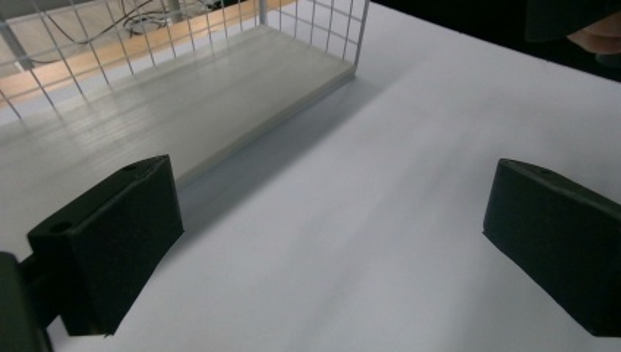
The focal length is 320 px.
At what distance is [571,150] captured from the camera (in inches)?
12.42

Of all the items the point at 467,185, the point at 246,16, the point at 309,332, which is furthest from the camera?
the point at 246,16

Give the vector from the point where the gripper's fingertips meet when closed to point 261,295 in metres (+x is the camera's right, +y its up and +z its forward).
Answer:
(-0.040, -0.072, 0.085)

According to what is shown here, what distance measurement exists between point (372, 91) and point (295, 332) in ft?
0.888

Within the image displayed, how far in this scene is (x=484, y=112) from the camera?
350 millimetres

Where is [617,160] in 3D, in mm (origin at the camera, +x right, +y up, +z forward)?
(301, 15, 310)

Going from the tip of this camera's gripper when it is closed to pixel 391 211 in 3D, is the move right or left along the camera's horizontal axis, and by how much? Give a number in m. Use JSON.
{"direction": "right", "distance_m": 0.053}

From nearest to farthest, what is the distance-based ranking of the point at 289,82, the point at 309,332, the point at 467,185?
the point at 309,332, the point at 467,185, the point at 289,82

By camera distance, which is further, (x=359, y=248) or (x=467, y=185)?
(x=467, y=185)

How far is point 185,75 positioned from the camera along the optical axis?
1.084 ft

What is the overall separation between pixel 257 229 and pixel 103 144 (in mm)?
146

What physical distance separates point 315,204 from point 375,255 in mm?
59

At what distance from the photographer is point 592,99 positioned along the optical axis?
38.3 centimetres

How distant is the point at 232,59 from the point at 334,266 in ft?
0.869

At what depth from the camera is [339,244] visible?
22.5 centimetres

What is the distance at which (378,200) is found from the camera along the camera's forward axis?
25.5 cm

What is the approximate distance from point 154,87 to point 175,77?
0.082 ft

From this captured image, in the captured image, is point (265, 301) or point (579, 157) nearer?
point (265, 301)

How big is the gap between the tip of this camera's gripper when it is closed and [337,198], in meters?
0.143

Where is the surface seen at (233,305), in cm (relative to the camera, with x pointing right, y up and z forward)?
(-4.6, -7.8, 19.1)

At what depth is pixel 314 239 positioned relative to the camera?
0.226 m

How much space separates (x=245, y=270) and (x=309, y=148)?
0.417 ft

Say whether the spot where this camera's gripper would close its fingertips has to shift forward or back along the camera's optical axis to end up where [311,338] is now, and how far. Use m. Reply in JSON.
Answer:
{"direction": "forward", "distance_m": 0.070}

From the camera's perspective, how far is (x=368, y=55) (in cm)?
42.4

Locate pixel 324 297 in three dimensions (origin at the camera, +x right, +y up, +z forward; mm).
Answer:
(9, -75, 198)

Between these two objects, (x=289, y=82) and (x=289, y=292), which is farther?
(x=289, y=82)

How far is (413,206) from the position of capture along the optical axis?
0.254m
